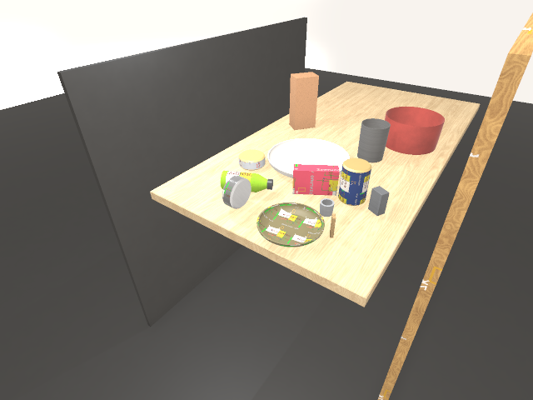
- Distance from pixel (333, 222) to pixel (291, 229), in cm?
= 10.6
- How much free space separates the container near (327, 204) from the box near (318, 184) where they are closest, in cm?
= 6.4
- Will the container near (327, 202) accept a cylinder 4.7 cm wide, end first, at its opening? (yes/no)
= No
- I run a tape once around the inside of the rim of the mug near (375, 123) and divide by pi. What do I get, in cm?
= 8.5
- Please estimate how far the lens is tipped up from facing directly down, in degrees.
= 55
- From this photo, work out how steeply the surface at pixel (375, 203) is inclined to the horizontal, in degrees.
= 89
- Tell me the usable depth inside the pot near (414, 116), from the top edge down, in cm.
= 9.9
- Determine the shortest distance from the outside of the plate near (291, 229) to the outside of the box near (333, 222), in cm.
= 1.4
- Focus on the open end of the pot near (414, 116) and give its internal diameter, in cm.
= 18.8
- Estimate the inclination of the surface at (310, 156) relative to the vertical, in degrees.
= 90
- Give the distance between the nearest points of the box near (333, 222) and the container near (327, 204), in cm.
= 6.1
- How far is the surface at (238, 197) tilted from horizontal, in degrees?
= 90
